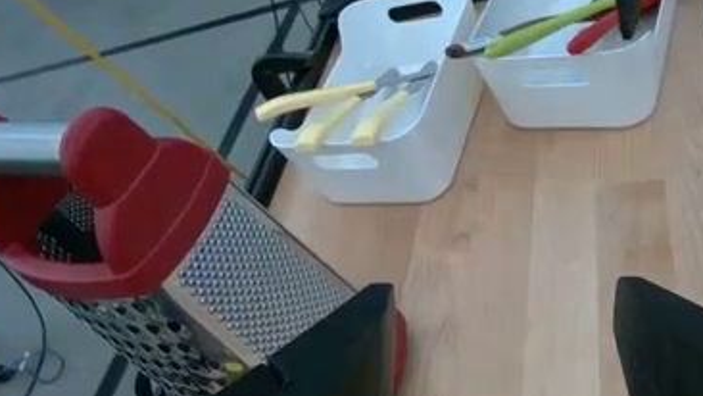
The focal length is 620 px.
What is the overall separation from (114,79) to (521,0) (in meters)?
2.974

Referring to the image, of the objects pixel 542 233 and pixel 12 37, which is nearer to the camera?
pixel 542 233

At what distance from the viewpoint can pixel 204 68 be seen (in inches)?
113.94

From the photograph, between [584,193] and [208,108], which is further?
[208,108]

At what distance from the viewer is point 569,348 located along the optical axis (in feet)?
1.195

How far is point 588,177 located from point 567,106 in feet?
0.193

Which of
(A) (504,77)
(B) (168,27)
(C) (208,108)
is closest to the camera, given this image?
(A) (504,77)

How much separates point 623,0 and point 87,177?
0.801ft

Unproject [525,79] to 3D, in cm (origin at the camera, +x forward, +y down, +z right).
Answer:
(45.8, -9.0, 13.2)

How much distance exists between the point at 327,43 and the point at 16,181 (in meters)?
0.451

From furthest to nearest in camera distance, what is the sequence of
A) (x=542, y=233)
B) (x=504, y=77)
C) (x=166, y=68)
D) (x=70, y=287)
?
1. (x=166, y=68)
2. (x=504, y=77)
3. (x=542, y=233)
4. (x=70, y=287)

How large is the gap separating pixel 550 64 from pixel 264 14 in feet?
8.992

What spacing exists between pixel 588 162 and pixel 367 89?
208 mm

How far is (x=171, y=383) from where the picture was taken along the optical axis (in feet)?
1.143

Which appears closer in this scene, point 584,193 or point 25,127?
point 25,127

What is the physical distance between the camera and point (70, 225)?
328mm

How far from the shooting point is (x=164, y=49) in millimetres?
3207

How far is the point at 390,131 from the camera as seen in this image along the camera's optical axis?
0.472 m

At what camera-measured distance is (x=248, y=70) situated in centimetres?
270.4

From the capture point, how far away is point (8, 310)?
229.5 centimetres

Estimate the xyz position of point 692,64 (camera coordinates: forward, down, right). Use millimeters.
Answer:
(462, -107, 272)

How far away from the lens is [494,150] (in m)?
0.503

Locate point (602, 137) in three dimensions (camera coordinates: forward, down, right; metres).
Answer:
(0.459, -0.047, 0.194)
